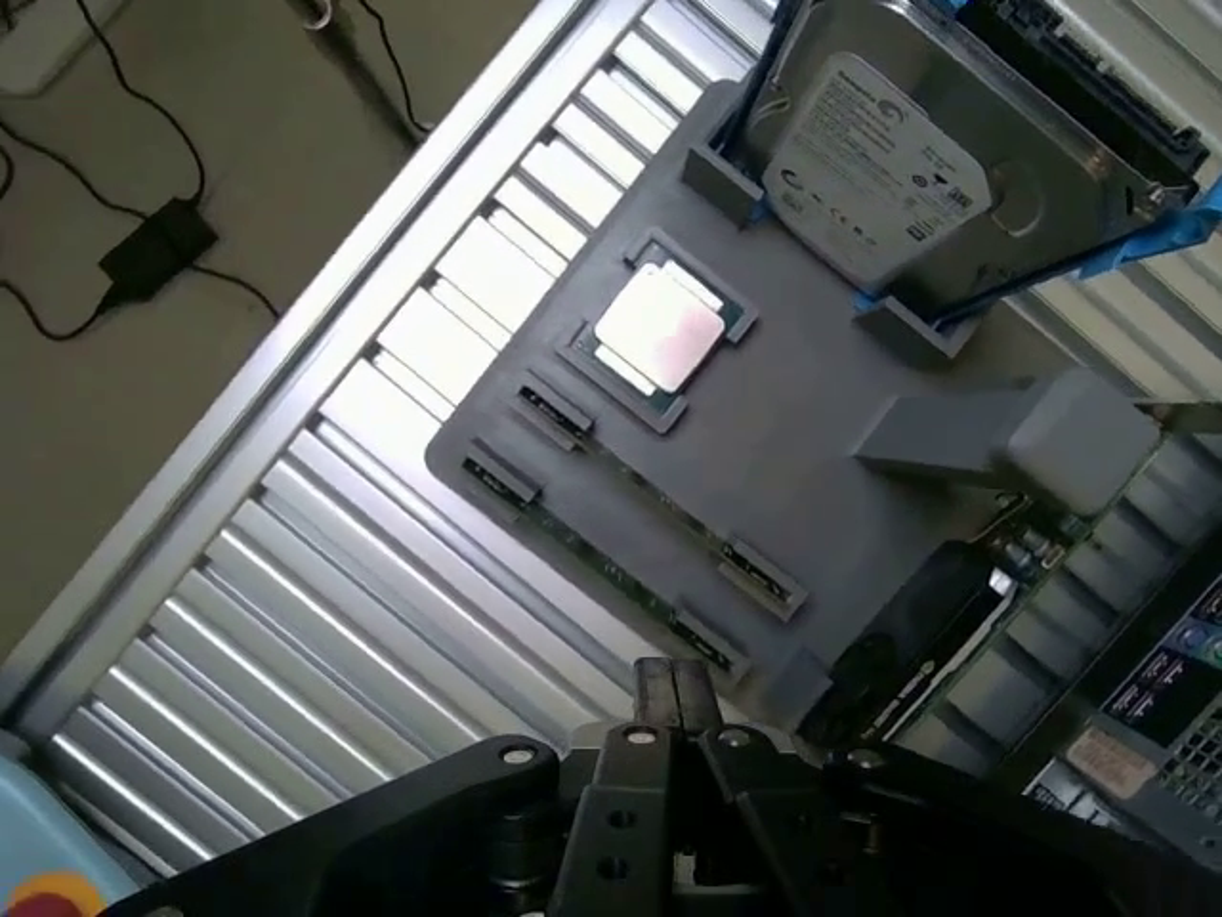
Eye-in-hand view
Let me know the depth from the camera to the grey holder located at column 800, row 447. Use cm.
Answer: The distance from the camera to the grey holder located at column 800, row 447 is 31.8 cm.
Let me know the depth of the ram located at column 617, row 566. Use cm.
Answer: The distance from the camera to the ram located at column 617, row 566 is 32.0 cm.
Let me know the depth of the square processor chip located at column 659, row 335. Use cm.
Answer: The distance from the camera to the square processor chip located at column 659, row 335 is 30.2 cm.
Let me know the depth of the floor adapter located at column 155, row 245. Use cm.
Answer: The distance from the camera to the floor adapter located at column 155, row 245 is 115.5 cm.
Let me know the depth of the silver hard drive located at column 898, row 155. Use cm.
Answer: The distance from the camera to the silver hard drive located at column 898, row 155 is 21.4 cm.
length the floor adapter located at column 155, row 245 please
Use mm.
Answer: From one end to the other, the floor adapter located at column 155, row 245 is roughly 184 mm.
